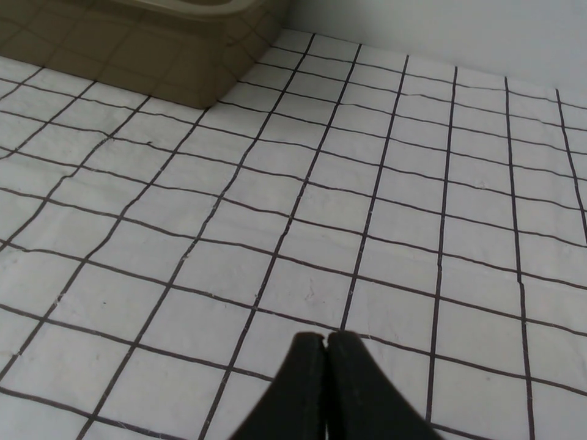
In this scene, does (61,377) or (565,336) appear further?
(565,336)

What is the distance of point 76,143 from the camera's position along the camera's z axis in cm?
39.3

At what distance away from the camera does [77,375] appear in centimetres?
26.0

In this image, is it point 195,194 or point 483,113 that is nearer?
point 195,194

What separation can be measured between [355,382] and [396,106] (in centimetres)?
41.6

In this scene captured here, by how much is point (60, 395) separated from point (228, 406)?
0.07 metres

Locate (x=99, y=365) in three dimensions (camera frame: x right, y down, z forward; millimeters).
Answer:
(-91, 69, 265)

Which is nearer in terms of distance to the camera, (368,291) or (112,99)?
(368,291)

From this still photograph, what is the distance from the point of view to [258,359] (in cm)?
27.4

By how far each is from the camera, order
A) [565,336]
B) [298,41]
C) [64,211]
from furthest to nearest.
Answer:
[298,41], [64,211], [565,336]

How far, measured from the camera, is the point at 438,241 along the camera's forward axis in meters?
0.35

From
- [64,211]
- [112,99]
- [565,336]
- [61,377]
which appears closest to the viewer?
[61,377]

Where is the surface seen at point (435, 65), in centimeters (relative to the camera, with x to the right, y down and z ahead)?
(13.9, -15.2, 54.3)

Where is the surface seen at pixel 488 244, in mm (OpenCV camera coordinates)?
(126, 16, 355)

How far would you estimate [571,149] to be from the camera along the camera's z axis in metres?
0.45

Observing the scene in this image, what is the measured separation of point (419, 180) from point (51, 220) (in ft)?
0.80

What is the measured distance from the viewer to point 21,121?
1.338 ft

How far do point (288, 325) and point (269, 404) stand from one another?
0.21 metres

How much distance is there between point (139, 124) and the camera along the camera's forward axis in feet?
1.38

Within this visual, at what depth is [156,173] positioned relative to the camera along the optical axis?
37.7cm

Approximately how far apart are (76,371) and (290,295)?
0.11 metres

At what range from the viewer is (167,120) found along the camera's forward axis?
42.8 cm

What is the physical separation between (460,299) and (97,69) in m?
0.33
